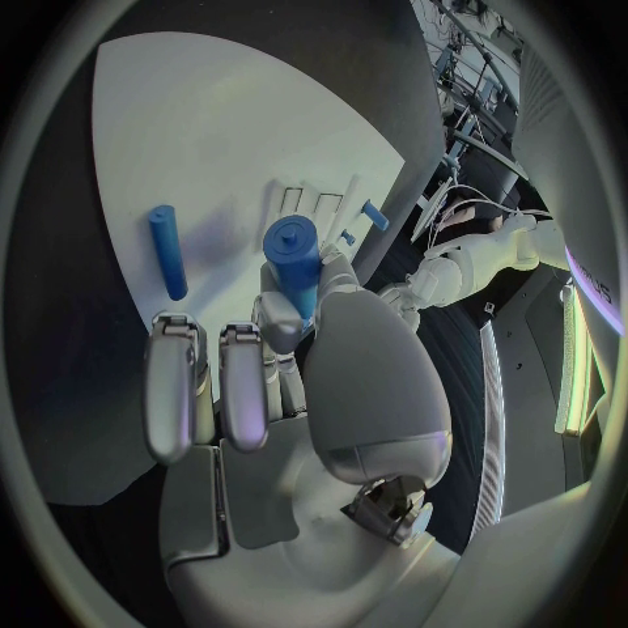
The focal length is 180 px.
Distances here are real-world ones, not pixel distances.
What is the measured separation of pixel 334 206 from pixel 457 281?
12.81 inches

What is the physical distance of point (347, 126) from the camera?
12.1 centimetres

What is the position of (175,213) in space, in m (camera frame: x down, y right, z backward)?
(-0.045, -0.075, -0.077)

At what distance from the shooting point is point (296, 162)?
0.12 m

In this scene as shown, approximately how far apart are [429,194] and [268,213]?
1.88 meters

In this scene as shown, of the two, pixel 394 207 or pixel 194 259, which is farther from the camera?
pixel 394 207

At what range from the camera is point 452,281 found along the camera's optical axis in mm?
300

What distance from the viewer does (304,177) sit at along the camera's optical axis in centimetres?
13.1

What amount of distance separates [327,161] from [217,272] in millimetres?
123

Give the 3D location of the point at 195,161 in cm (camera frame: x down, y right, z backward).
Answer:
(-6.4, -6.0, -6.8)

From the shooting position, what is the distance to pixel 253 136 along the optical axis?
0.268 feet

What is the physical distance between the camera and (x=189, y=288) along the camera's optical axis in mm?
116

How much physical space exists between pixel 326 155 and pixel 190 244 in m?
0.12

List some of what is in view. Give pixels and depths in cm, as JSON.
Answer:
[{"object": "blue rod", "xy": [166, 250], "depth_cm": 7.3}]

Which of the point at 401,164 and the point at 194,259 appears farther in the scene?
the point at 401,164

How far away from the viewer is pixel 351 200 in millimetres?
206

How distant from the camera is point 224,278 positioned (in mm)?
139

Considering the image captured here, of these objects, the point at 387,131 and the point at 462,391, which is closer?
the point at 387,131
